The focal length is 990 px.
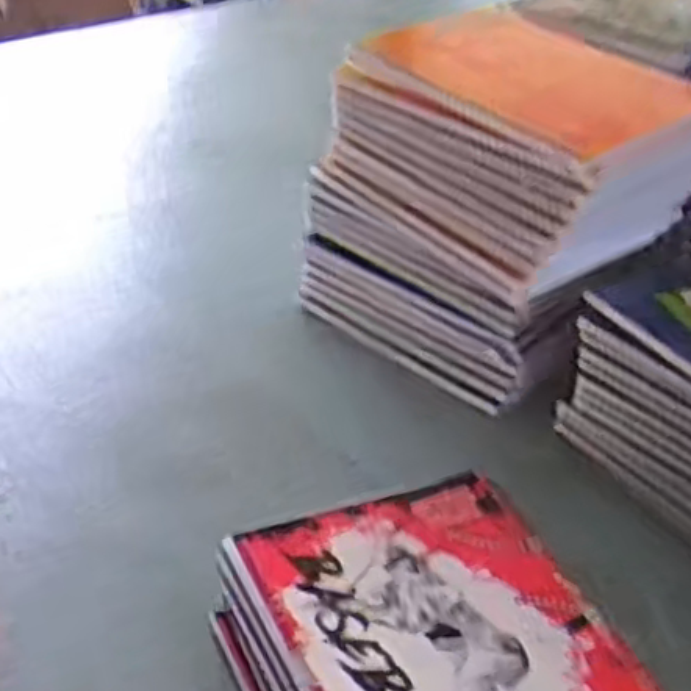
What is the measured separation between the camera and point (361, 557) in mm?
507

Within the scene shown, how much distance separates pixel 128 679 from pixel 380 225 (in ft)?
1.223

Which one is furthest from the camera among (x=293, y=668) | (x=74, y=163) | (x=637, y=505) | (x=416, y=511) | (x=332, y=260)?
(x=74, y=163)

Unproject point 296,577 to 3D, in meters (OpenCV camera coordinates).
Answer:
(-0.025, 0.116, 0.493)

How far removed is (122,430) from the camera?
65.3 cm

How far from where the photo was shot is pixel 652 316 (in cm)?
71.7

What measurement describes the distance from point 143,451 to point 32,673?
0.166 meters

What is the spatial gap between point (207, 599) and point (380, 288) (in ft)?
1.020

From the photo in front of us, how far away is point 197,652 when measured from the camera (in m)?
0.536

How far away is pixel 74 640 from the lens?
549mm

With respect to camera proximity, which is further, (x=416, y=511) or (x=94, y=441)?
(x=94, y=441)

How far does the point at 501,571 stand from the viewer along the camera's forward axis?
0.512 m

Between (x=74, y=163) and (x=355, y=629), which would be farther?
(x=74, y=163)

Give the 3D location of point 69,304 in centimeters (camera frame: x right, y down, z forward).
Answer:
(-21.9, -3.3, 77.3)

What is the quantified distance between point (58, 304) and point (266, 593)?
381 mm

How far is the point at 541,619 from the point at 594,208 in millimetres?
383

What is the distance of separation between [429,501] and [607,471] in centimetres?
21.5

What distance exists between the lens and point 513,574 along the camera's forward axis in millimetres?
511

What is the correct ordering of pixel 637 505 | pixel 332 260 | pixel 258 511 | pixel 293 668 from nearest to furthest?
pixel 293 668
pixel 258 511
pixel 637 505
pixel 332 260

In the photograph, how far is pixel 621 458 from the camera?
698 millimetres

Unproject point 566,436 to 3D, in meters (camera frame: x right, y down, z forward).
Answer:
(0.156, 0.065, 0.725)

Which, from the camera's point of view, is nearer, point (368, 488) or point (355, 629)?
point (355, 629)

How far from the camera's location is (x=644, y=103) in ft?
2.341
